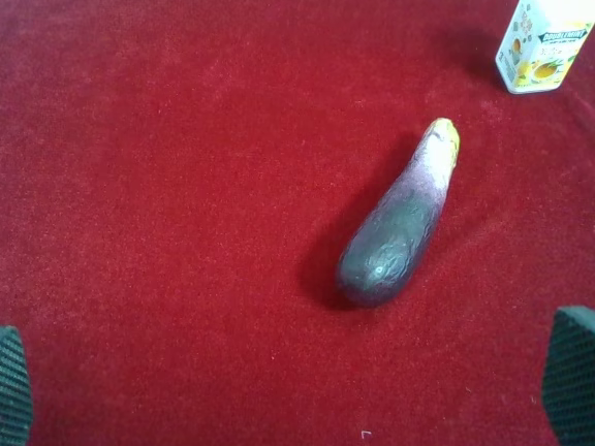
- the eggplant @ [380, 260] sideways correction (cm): right 7
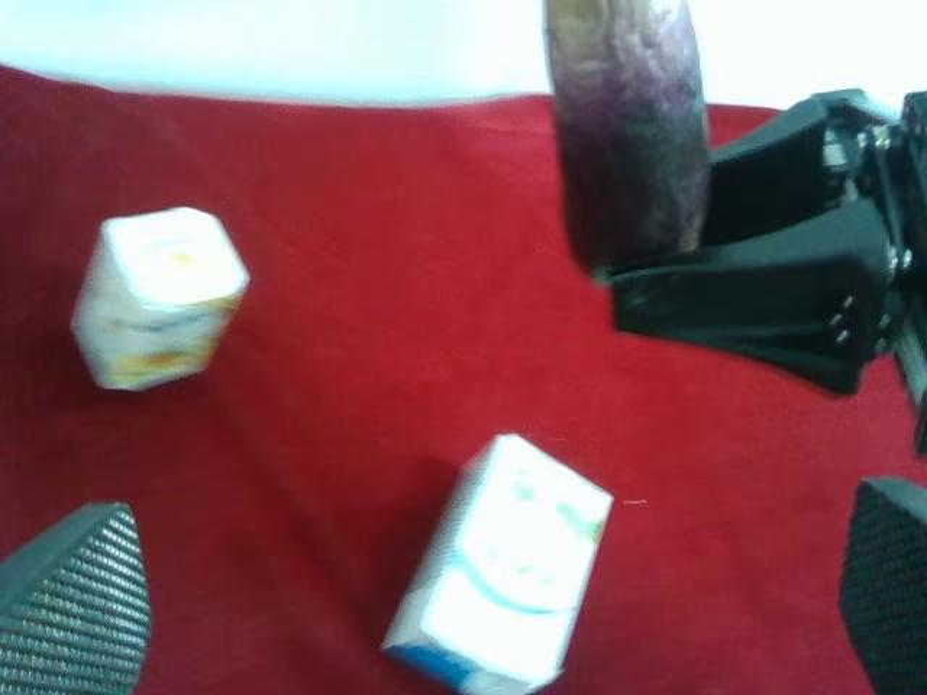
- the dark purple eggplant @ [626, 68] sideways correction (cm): right 4
